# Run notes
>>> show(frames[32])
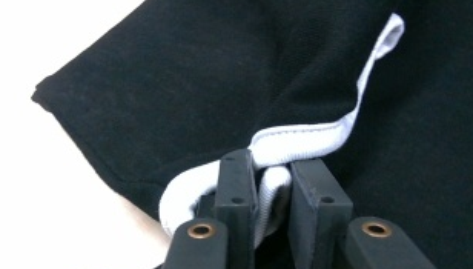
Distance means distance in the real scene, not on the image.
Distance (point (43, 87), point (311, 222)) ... 15.8 cm
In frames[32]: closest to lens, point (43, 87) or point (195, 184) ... point (195, 184)
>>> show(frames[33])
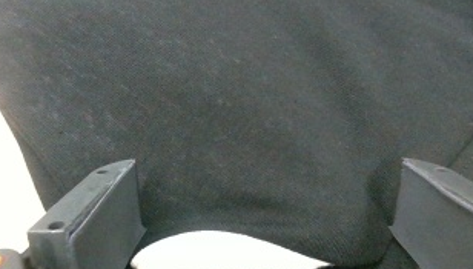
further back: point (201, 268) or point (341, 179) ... point (341, 179)
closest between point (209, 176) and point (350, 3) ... point (209, 176)
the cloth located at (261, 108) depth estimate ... 13.9 cm
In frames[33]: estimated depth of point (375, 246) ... 10.2 cm
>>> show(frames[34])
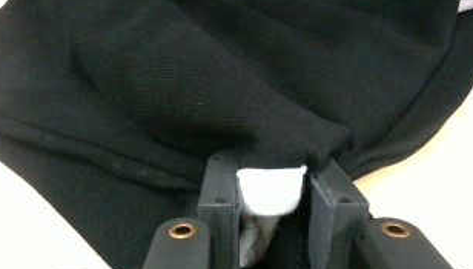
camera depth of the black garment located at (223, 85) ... 10.4 cm
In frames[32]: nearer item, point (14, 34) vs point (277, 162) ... point (277, 162)
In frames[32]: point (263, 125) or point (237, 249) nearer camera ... point (237, 249)
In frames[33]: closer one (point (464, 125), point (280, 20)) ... point (464, 125)
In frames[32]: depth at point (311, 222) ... 7.7 cm
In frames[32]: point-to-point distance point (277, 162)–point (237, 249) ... 3.1 cm
